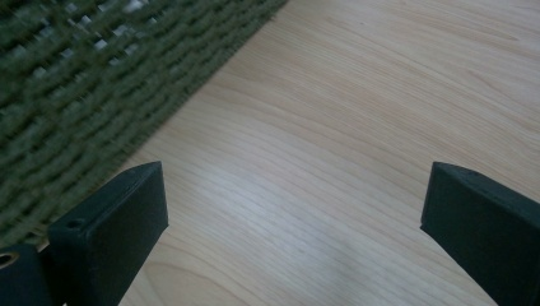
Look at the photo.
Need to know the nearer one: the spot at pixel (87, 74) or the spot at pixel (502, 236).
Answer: The spot at pixel (502, 236)
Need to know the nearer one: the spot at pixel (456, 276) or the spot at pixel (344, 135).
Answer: The spot at pixel (456, 276)
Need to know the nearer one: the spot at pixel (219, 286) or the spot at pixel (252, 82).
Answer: The spot at pixel (219, 286)
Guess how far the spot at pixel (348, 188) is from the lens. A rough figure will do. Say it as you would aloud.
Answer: Sixteen centimetres
